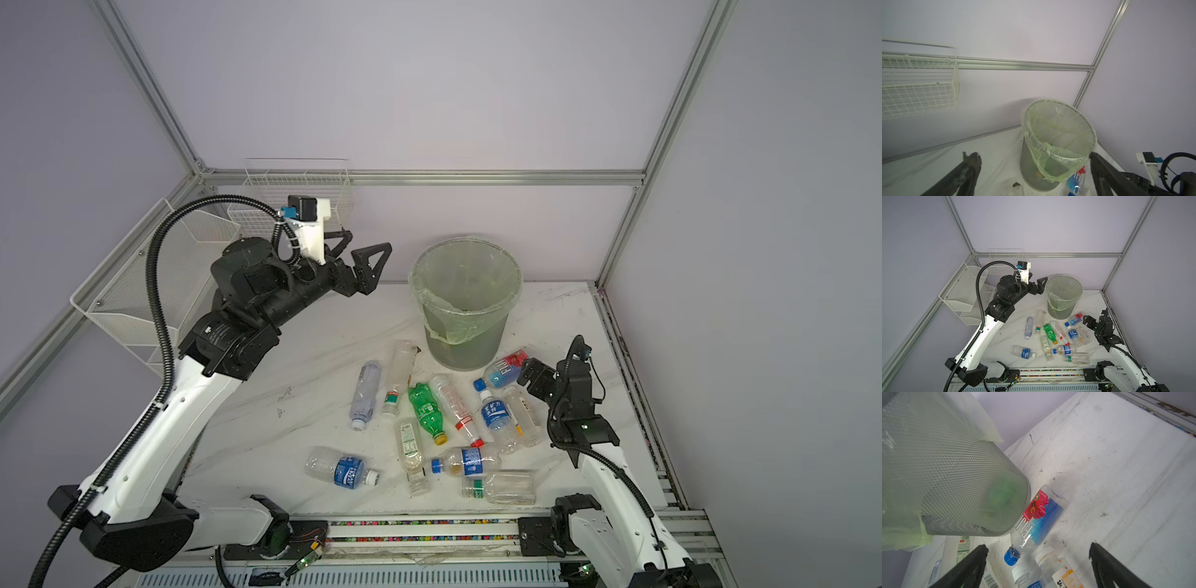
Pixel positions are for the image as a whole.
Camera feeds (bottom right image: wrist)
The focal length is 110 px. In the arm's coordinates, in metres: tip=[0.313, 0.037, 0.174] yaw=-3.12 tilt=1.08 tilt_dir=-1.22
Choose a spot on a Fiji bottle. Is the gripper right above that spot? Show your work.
Fiji bottle: at (1035, 521)
Going straight down, the gripper lands at: (1081, 553)
Gap right in the image ≈ -0.064 m
Gap up in the image ≈ 0.051 m
Image right, in the arm's axes = (cos(yaw), sin(yaw)) = (cos(-3.12), sin(-3.12)) = (-1.000, -0.022)
Image up, in the arm's axes = (-sin(yaw), cos(yaw)) = (0.022, -1.000)
Move = gap right · image right + gap up · image up = -0.064 · (-1.000, -0.022) + 0.051 · (0.022, -1.000) = (0.065, -0.050) m
New position = tip + move = (0.313, 0.037) + (0.065, -0.050) = (0.378, -0.013) m
Length of the move = √(0.065² + (-0.050)²) = 0.082 m
Lined up (within 0.02 m)? 0.082 ≥ 0.02, so no
